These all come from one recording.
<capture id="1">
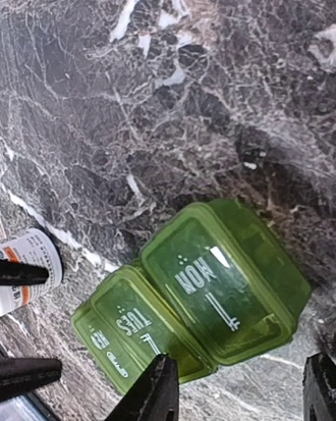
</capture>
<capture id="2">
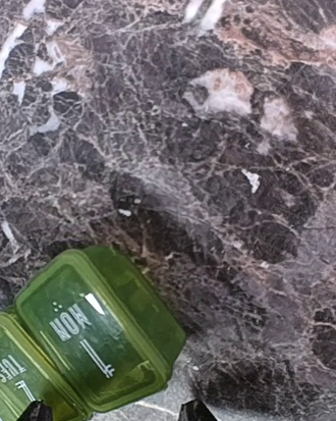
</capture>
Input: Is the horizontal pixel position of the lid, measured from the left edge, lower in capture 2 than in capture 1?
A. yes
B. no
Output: A
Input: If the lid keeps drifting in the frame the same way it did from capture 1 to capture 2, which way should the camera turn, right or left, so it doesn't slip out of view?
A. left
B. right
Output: A
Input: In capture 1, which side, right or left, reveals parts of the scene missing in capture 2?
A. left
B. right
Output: A
